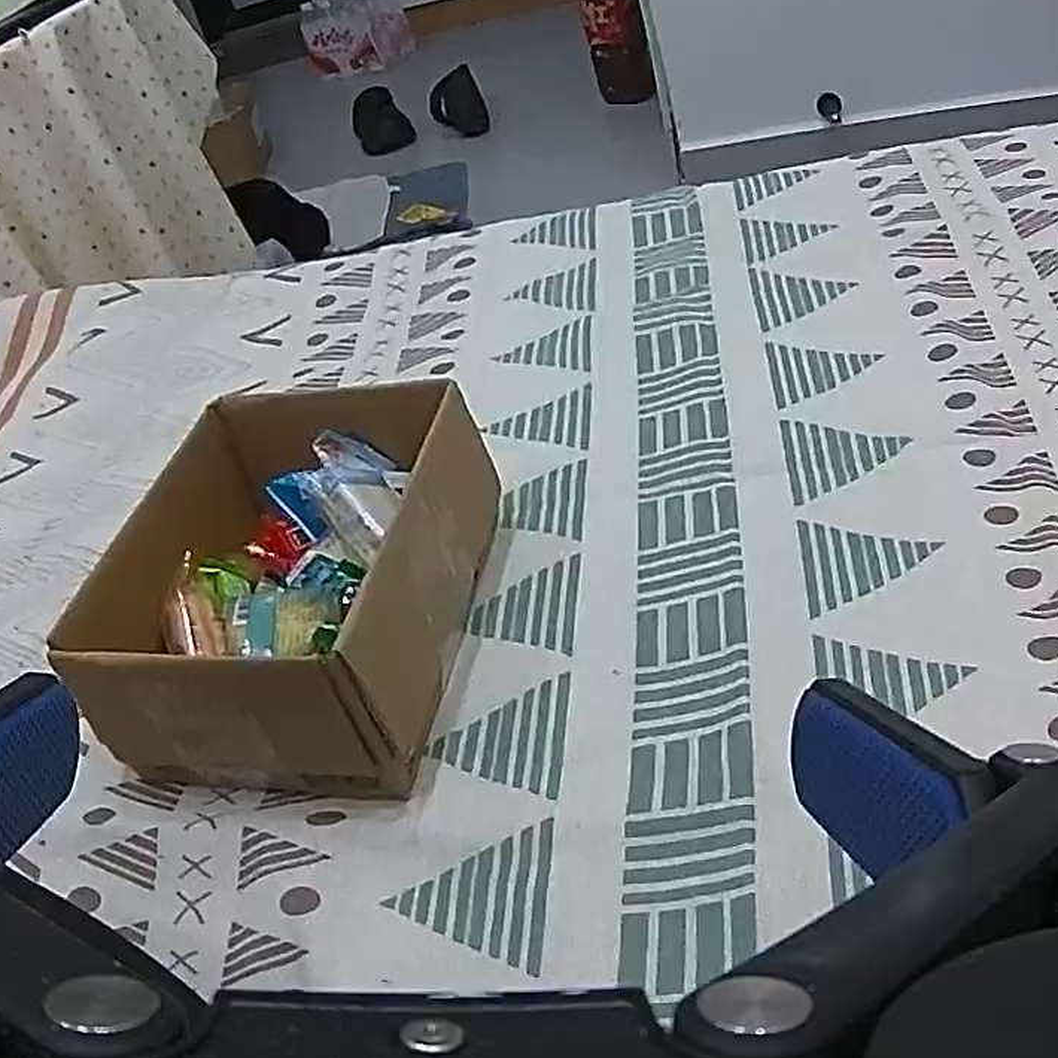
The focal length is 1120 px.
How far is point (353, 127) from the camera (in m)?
2.407
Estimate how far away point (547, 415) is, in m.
0.693
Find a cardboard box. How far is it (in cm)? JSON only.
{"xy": [344, 721], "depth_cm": 43.9}
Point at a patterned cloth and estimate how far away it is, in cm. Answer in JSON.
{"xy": [46, 163], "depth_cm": 111.5}
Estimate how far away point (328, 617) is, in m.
0.515
